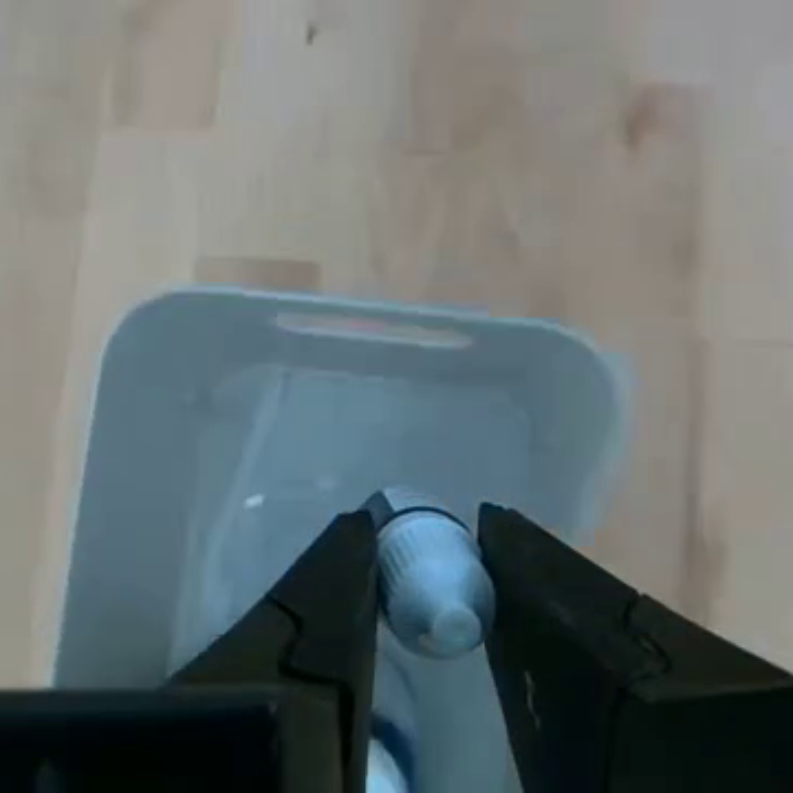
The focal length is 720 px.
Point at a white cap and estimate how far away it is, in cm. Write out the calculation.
Pixel: (439, 591)
Endpoints: (432, 512), (442, 657)
Apparent size = sqrt((442 - 432)**2 + (657 - 512)**2) = 145 px
Physical size ~ 1.9 cm
Distance = focal length * physical size / apparent size = 720 * 1.9 / 145 = 9.4 cm
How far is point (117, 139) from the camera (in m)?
0.268
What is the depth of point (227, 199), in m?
0.264
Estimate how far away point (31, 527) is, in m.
0.258
